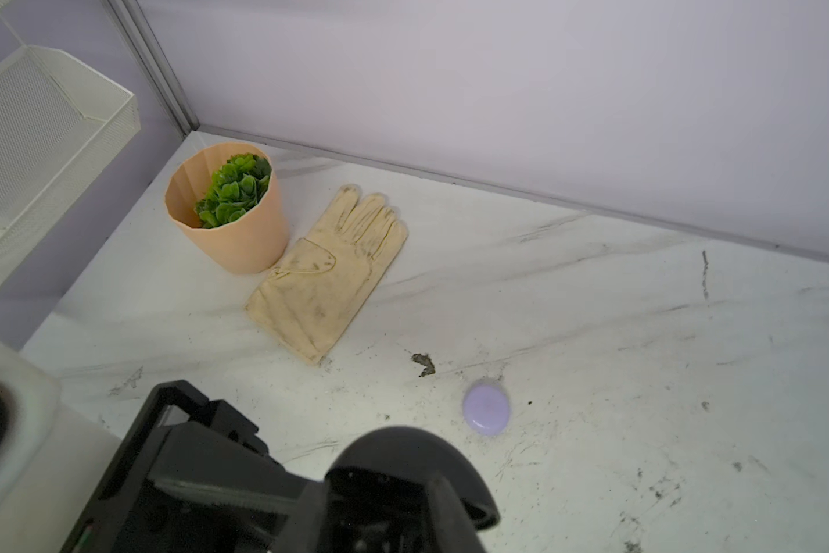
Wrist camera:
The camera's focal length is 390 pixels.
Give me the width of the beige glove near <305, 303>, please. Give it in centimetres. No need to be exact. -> 13 cm.
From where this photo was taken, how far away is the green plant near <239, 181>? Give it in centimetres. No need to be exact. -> 48 cm.
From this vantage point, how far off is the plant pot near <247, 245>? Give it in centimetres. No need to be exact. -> 49 cm.
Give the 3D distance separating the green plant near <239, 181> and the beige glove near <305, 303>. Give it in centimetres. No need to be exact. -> 17 cm.
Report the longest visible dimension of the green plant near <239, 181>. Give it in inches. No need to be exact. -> 4 in.
